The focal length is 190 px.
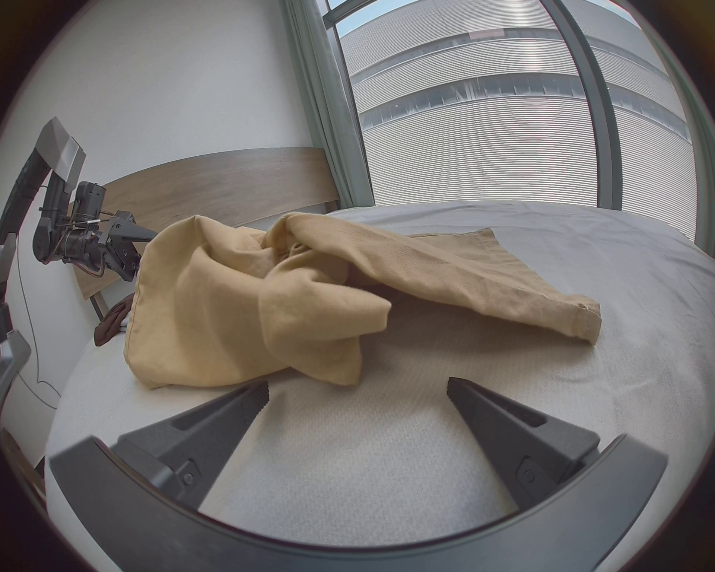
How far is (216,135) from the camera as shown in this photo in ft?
2.276

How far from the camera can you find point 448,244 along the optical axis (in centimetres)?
24.5

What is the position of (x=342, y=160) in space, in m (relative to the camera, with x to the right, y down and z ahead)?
(-0.100, -0.811, 1.109)

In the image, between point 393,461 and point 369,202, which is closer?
point 393,461

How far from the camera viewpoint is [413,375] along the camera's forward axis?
8.9cm

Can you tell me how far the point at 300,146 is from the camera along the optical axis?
1102 mm

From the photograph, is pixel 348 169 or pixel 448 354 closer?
pixel 448 354

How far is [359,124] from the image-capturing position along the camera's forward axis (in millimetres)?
1046

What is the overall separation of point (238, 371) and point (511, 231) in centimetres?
38.2

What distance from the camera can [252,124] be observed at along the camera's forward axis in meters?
0.821

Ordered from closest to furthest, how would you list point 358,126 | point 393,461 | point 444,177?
point 393,461 < point 444,177 < point 358,126

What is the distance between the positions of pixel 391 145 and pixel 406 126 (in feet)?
0.483

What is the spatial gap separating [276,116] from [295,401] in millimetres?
1484

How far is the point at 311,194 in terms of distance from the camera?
1.132 meters

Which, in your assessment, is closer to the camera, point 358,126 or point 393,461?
point 393,461

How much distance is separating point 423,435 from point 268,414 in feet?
0.249

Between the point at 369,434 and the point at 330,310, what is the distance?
5.5 cm

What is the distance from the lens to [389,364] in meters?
0.099

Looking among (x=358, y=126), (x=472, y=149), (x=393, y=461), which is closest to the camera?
(x=393, y=461)

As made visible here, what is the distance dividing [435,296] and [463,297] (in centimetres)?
1.1

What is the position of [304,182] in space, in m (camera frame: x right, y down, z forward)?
(-0.327, -0.644, 1.088)

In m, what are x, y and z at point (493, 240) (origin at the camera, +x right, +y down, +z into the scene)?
(0.183, -0.063, 0.224)

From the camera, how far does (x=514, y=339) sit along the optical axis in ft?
0.288
